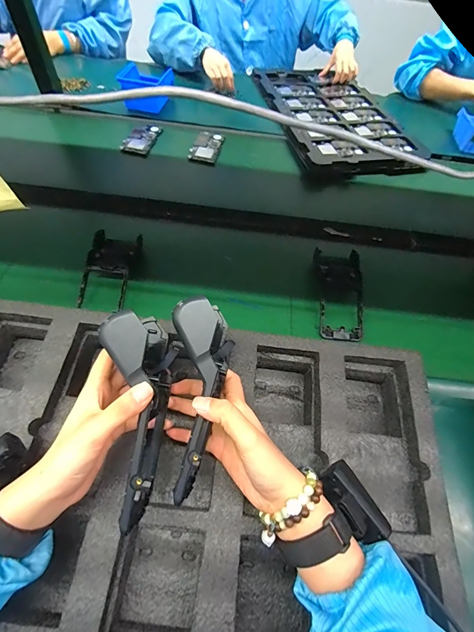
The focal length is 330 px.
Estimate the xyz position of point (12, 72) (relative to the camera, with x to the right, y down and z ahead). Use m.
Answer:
(-0.642, -0.697, 0.933)

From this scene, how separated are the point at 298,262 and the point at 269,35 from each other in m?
0.951

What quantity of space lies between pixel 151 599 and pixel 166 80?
1.056 meters

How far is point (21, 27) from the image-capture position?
2.282 ft

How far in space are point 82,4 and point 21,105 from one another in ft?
1.496

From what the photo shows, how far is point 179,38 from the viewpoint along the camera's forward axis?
918 millimetres

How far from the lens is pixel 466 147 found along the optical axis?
2.842 feet

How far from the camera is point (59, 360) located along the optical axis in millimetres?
393

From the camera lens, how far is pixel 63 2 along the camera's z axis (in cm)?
98.6

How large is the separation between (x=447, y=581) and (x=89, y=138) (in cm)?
112.3

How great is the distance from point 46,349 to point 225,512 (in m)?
0.281

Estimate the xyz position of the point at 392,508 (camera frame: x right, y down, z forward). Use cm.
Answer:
(17.5, 21.6, 36.6)

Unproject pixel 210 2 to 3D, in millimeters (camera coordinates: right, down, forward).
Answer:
(-82, -968, 1005)

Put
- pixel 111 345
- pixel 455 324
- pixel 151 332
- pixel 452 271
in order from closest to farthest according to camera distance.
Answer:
pixel 111 345 < pixel 151 332 < pixel 455 324 < pixel 452 271

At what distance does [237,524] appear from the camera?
326 millimetres

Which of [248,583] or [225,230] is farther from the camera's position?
[225,230]

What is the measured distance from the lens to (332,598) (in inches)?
10.44

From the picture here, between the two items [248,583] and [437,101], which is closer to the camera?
[248,583]

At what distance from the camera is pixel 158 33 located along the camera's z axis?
959 mm

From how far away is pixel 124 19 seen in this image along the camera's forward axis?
103.8 cm

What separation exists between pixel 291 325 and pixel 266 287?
15.3 centimetres

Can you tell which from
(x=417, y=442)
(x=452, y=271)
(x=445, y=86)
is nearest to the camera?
(x=417, y=442)

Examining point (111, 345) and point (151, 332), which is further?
point (151, 332)
